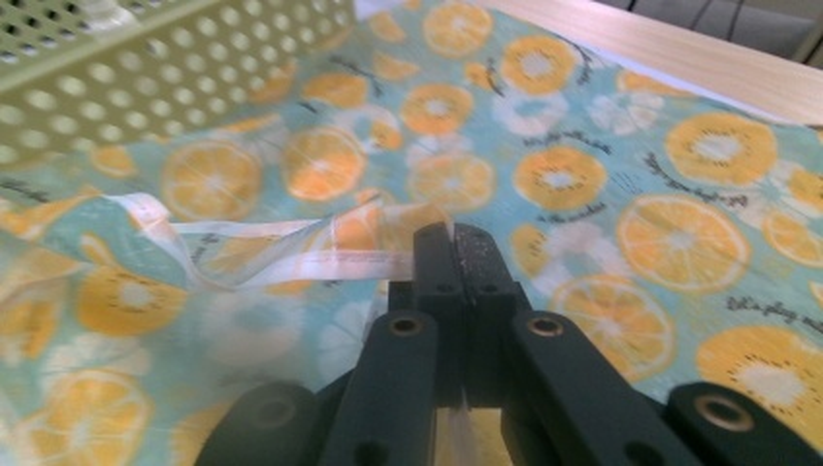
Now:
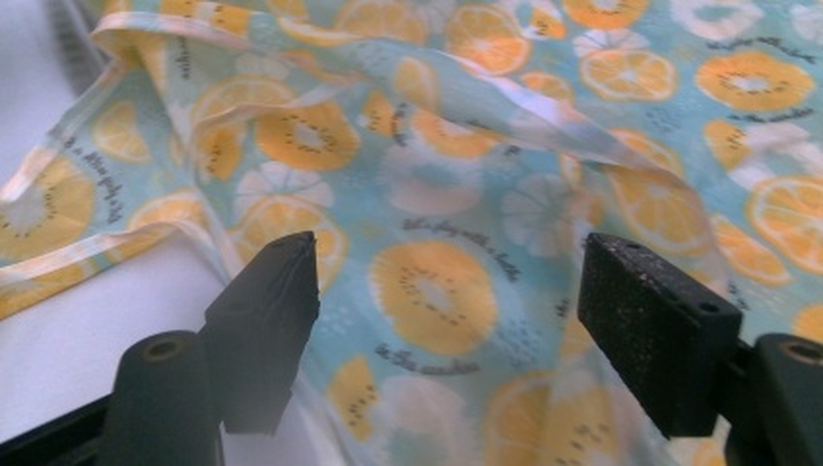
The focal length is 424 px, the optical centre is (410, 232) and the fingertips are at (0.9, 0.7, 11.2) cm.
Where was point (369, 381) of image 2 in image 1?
out of view
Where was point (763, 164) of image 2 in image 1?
[562, 267]
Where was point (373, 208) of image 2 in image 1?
[189, 368]
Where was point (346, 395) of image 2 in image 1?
out of view
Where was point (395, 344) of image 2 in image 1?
out of view
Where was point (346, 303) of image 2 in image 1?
out of view
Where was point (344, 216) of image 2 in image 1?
[156, 383]
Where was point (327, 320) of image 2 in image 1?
out of view
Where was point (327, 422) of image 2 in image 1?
out of view
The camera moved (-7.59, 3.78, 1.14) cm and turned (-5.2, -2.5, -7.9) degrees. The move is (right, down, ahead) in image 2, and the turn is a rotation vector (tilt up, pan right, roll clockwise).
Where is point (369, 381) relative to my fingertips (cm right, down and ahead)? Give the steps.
In image 1: out of view, so can't triangulate
Depth by eye ≈ 13.1 cm
Right of the camera = (x - centre x) × depth / focal length = (369 - 410) × 13.1 / 424 = -1.3 cm
Down from the camera = (y - centre y) × depth / focal length = (381 - 232) × 13.1 / 424 = 4.6 cm
Offset = (right, down, depth) - fingertips = (-1.3, 4.6, 13.1) - (0.9, 0.7, 11.2) = (-2.2, 3.9, 1.9) cm
Between the fingers? no
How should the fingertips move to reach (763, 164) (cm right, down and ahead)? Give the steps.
In image 1: (562, 267)
Lens distortion: small
Corrected for the turn = (562, 267) rotated by (5.2, 2.5, 7.9) degrees = (579, 251)
Parallax in x = 579 - 763 = -184 px
Pixels from centre = 579 - 410 = 169 px
Depth = (focal length × move right - pixels from centre × move ahead) / parallax = (424 × (-7.59) - 169 × 1.14) / (-184) = (-3218.16 - 192.66) / (-184) = -3410.82 / (-184) = 18.5 cm
Right of the camera ≈ 15.6 cm
Down from the camera ≈ -3.0 cm
Offset = (right, down, depth) - fingertips = (15.6, -3.0, 18.5) - (0.9, 0.7, 11.2) = (14.7, -3.7, 7.3) cm
Between the fingers? no
